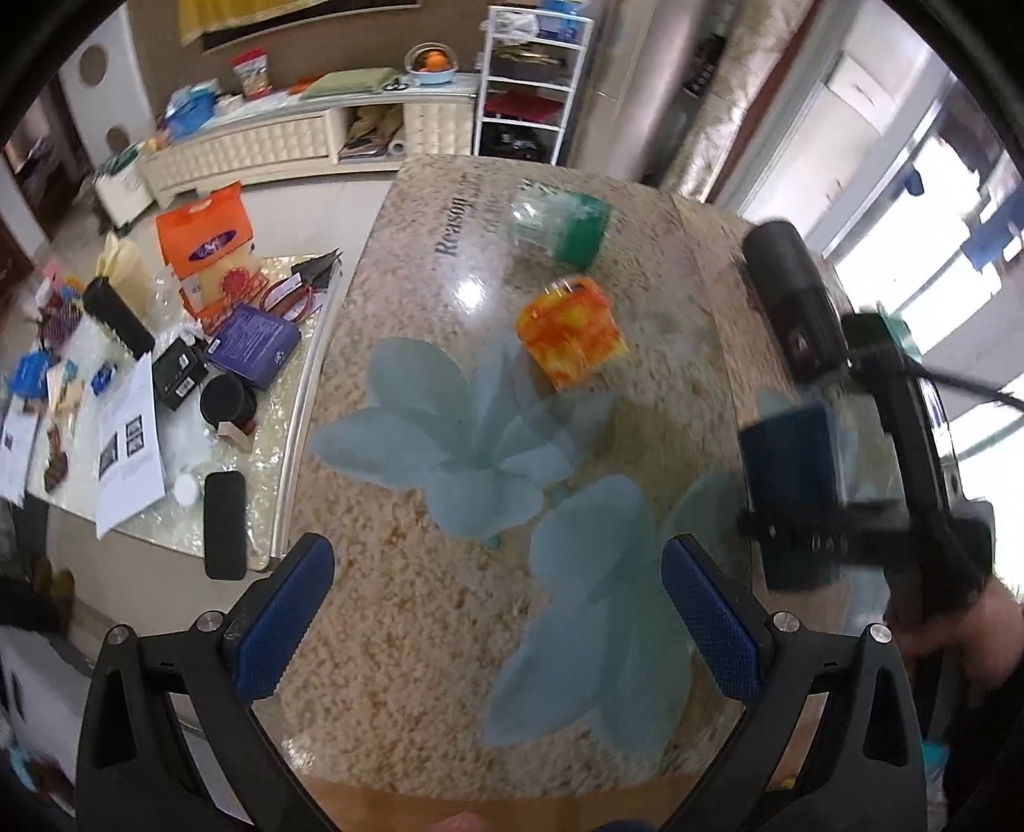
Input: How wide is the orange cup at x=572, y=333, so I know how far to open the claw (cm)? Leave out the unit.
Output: 6.3
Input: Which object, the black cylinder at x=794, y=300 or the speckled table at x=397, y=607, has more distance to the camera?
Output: black cylinder
